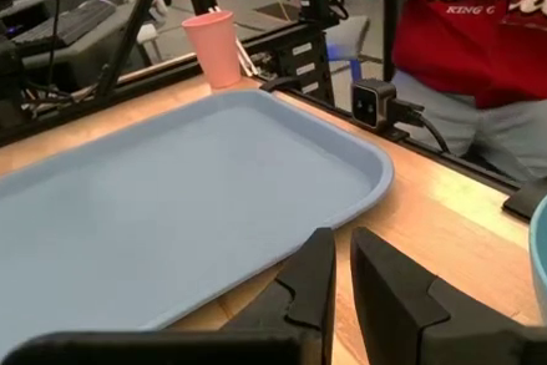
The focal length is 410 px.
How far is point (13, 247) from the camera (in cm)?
38.7
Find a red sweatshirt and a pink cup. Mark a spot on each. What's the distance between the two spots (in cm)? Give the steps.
Red sweatshirt: at (541, 55), depth ≈ 57.1 cm
Pink cup: at (209, 28), depth ≈ 61.0 cm
Gap across the image ≈ 48.4 cm
Depth gap = 61.0 − 57.1 = 3.9 cm
Distance = √(gap across the image² + depth gap²) = √(48.4² + 3.9²) = 48.6 cm
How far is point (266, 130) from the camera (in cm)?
49.8
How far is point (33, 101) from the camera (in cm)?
65.8
